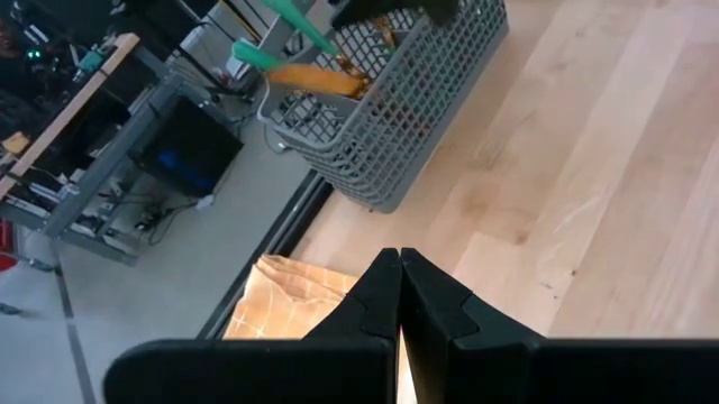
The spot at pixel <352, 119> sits 329 mm from the camera.
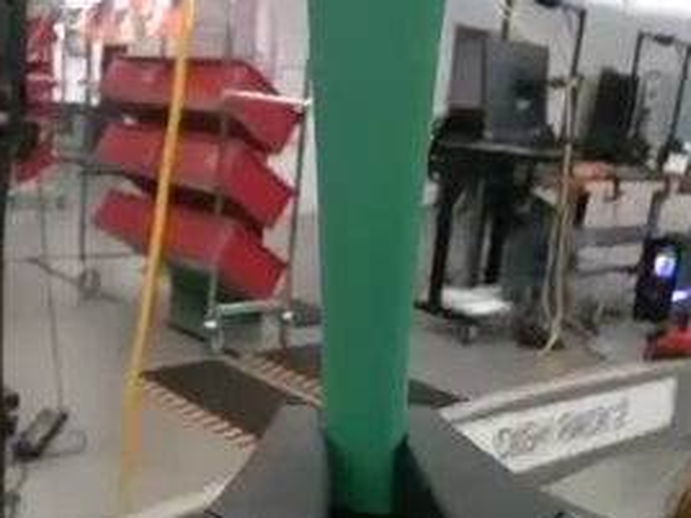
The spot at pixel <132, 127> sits 3613 mm from the camera.
